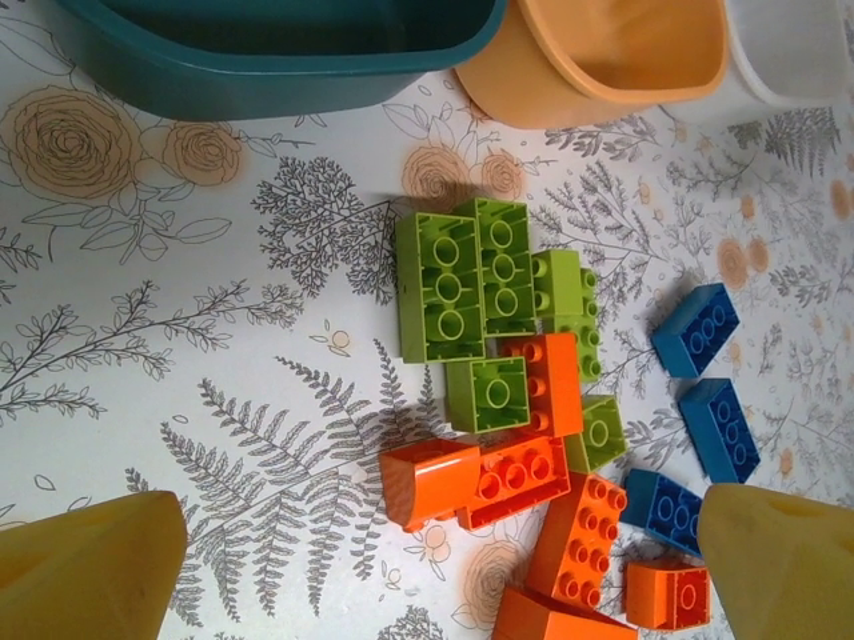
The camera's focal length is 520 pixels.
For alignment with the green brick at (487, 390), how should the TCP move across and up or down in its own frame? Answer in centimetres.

To line the gripper up with the green brick at (487, 390) in its own frame, it should move 2.3 cm right and 5.7 cm down.

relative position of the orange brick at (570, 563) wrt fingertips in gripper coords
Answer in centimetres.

I can touch the orange brick at (570, 563) with my fingertips by moving 6.5 cm right, 14.3 cm down and 10.5 cm forward.

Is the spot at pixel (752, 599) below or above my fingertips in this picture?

The spot at pixel (752, 599) appears below the fingertips in the picture.

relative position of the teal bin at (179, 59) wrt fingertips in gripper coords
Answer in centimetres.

I can touch the teal bin at (179, 59) with my fingertips by moving 6.7 cm left, 7.5 cm up and 7.9 cm forward.

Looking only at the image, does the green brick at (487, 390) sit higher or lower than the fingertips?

The green brick at (487, 390) is higher in the image.

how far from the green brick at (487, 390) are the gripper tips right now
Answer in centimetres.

Right now, the green brick at (487, 390) is 14.0 cm from the gripper tips.

